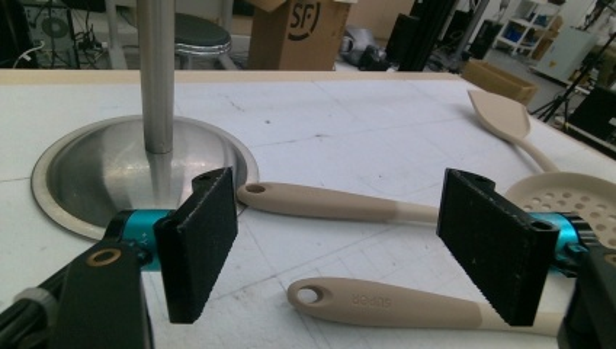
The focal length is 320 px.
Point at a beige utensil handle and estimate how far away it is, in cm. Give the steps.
Position in the image: (279, 198)
Edge pixels: (336, 217), (339, 192)
Size in the image = √((339 − 336)² + (217 − 192)²) = 25 px
Physical size ≈ 1.8 cm
Distance from the camera = focal length × physical size / size in the image = 320 × 1.8 / 25 = 23.0 cm
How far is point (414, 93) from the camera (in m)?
0.519
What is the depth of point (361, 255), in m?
0.222
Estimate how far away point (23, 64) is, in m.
1.209
